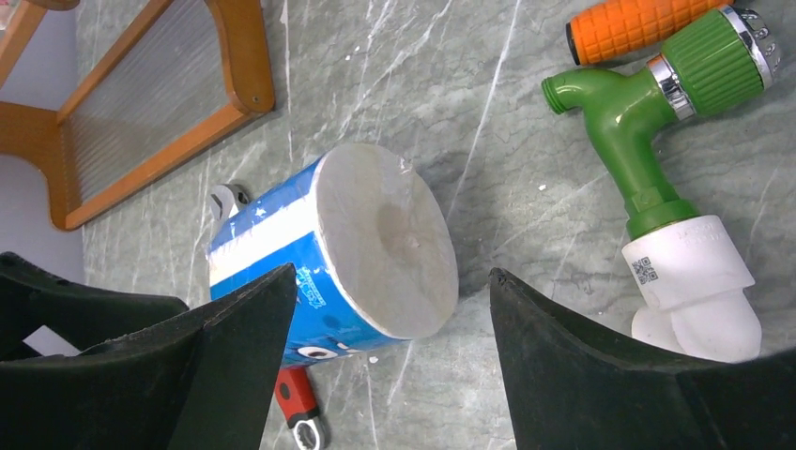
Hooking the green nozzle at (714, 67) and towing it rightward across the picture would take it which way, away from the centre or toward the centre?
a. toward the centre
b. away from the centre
b.

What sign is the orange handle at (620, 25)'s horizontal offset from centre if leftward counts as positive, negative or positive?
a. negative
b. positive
a.

